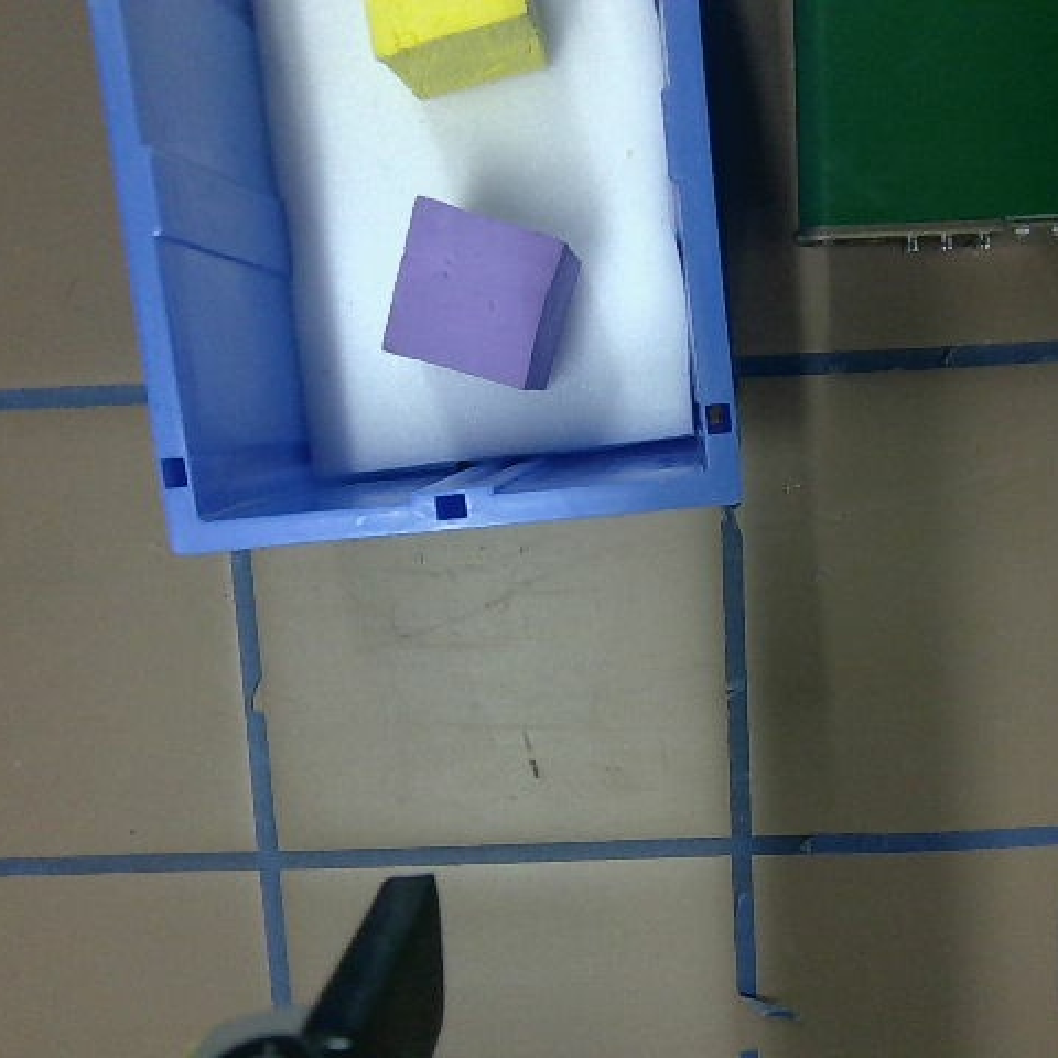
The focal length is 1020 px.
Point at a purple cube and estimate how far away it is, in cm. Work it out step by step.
Position in the image: (479, 294)
Endpoints: (459, 371), (502, 220)
Size in the image = √((502 - 459)² + (371 - 220)²) = 157 px
Physical size ≈ 6.0 cm
Distance from the camera = focal length × physical size / size in the image = 1020 × 6.0 / 157 = 39.0 cm
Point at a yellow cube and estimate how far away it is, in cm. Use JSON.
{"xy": [457, 45], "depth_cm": 39.3}
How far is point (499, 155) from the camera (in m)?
0.441
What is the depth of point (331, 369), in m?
0.454
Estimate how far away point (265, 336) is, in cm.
42.4
